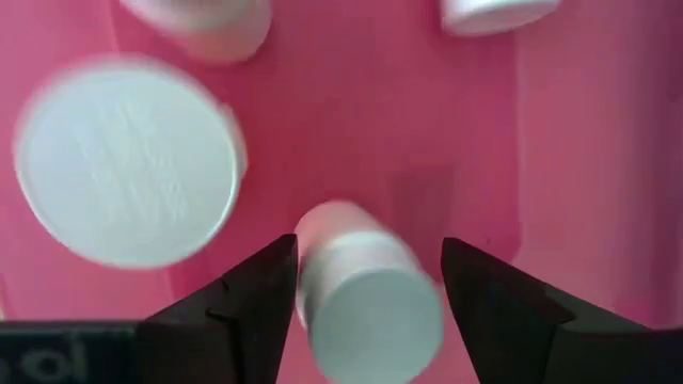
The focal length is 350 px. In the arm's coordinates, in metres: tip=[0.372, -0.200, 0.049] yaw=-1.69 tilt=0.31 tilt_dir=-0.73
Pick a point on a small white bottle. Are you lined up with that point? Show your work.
Small white bottle: at (367, 304)
Where the gripper would land: (376, 255)
Gap right in the picture ≈ -0.008 m
Gap up in the picture ≈ -0.006 m
Picture right, in the arm's axes = (cos(yaw), sin(yaw)) = (cos(-1.69), sin(-1.69)) = (-0.119, -0.993)
Picture up, in the arm's axes = (-sin(yaw), cos(yaw)) = (0.993, -0.119)
Move = gap right * picture right + gap up * picture up = -0.008 * (-0.119, -0.993) + (-0.006) * (0.993, -0.119) = (-0.005, 0.009) m
Goal = tip + move = (0.372, -0.200) + (-0.005, 0.009) = (0.367, -0.191) m
Length of the move = sqrt((-0.005)^2 + 0.009^2) = 0.010 m
Lined up (within 0.02 m)? 0.010 < 0.02, so yes
